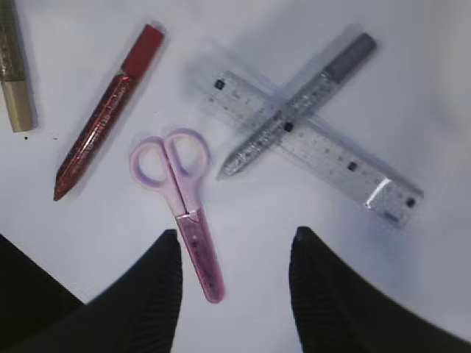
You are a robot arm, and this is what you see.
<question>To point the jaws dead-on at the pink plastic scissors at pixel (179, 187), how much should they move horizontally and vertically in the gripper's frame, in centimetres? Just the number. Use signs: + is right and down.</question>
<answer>-3.5, 4.5</answer>
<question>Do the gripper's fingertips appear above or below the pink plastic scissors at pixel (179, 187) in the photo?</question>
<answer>below</answer>
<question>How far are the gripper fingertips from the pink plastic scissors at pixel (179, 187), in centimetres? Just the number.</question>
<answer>13.4</answer>
